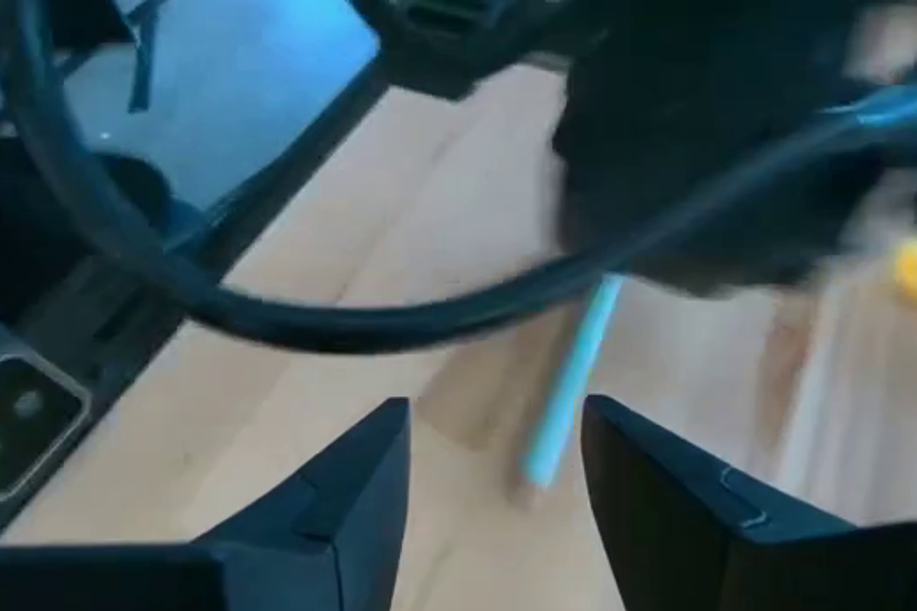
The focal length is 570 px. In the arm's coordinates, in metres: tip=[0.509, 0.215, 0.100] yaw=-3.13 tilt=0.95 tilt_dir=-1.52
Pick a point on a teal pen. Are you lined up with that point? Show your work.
Teal pen: pixel (569, 390)
Spot straight below the gripper: (488, 539)
Gap right in the picture ≈ 0.033 m
Gap up in the picture ≈ 0.053 m
Picture right, in the arm's axes = (cos(yaw), sin(yaw)) = (cos(-3.13), sin(-3.13)) = (-1.000, -0.012)
Picture up, in the arm's axes = (-sin(yaw), cos(yaw)) = (0.012, -1.000)
Move = gap right × picture right + gap up × picture up = 0.033 × (-1.000, -0.012) + 0.053 × (0.012, -1.000) = (-0.032, -0.053) m
Target = tip + move = (0.509, 0.215) + (-0.032, -0.053) = (0.477, 0.162) m
Distance to move = √((-0.032)² + (-0.053)²) = 0.062 m
Lined up (within 0.02 m)? 0.062 ≥ 0.02, so no
